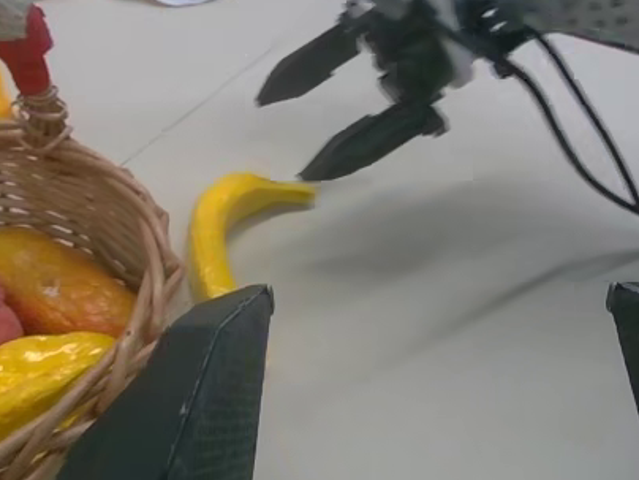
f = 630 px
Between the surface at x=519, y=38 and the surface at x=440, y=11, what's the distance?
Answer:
around 58mm
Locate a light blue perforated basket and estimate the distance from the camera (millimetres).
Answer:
I can't see the light blue perforated basket here.
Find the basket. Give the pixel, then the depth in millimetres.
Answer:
x=8, y=192, 337mm
